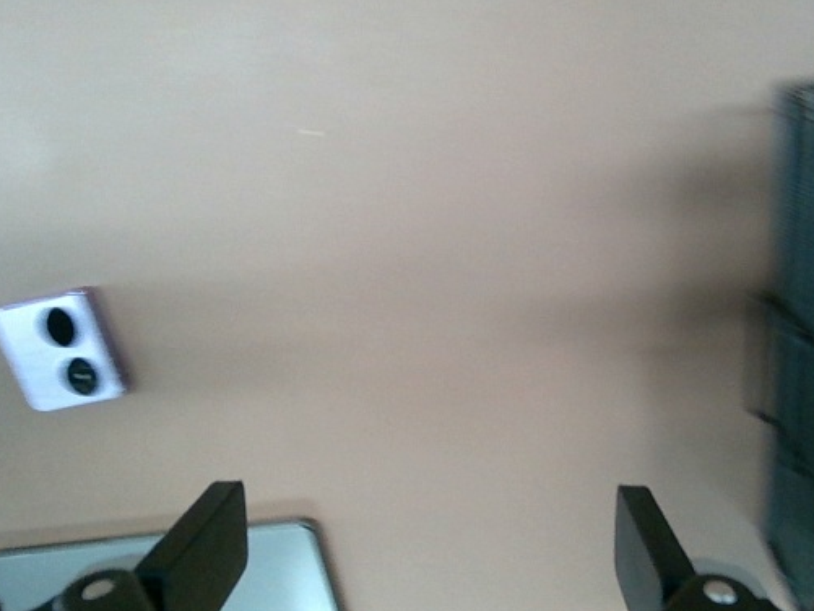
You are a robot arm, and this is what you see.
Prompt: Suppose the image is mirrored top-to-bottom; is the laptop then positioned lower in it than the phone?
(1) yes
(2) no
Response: 2

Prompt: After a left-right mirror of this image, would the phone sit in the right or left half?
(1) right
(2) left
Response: 1

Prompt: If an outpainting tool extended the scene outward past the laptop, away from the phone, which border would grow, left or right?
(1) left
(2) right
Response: 2

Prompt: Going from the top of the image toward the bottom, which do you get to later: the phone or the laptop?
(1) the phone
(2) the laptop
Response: 2

